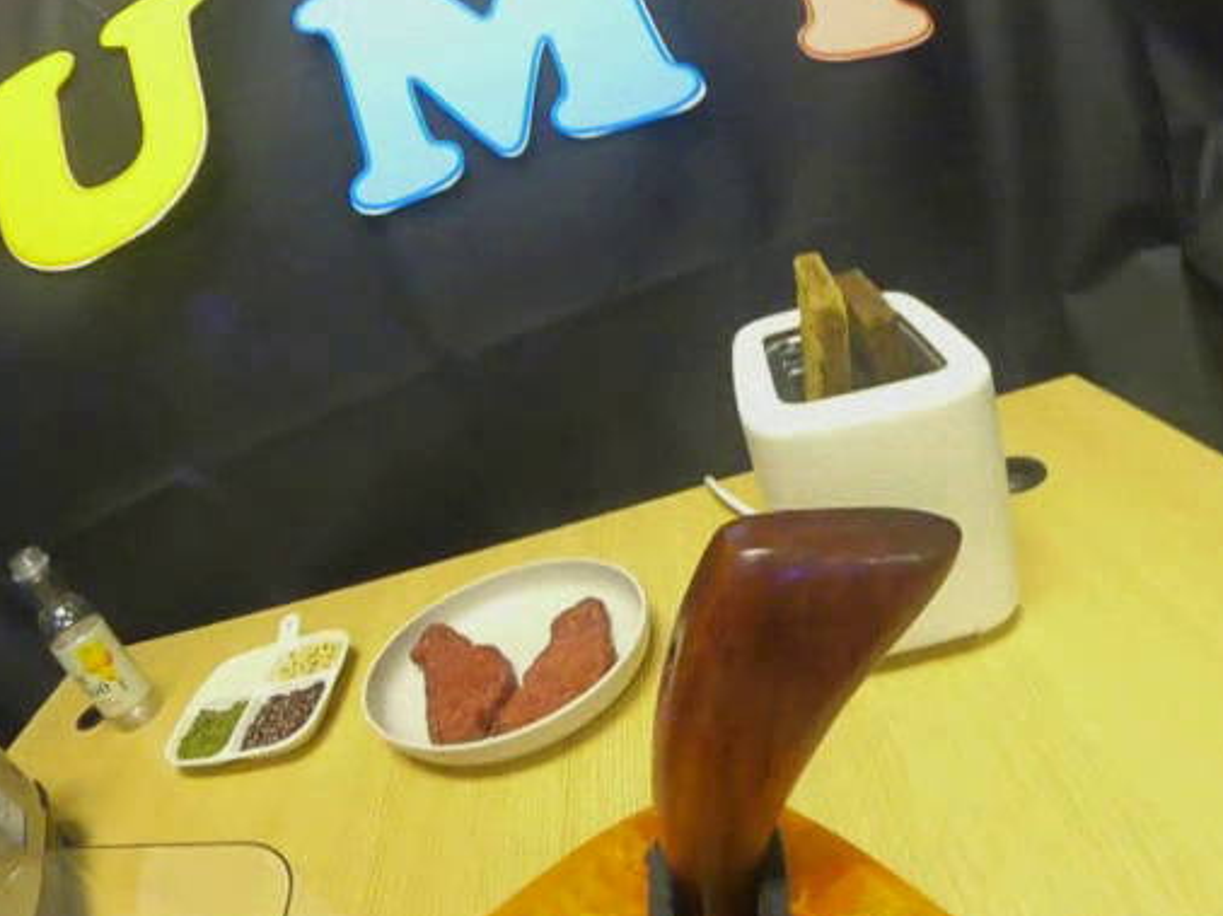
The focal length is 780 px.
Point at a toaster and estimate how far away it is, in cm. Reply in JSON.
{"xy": [880, 445], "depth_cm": 32.5}
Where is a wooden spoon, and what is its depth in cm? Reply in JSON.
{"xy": [769, 663], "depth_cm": 8.8}
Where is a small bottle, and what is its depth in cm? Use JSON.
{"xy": [83, 639], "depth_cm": 49.1}
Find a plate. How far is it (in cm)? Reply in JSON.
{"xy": [499, 605], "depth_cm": 55.9}
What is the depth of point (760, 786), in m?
0.097
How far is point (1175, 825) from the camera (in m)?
0.238
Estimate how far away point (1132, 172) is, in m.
0.747
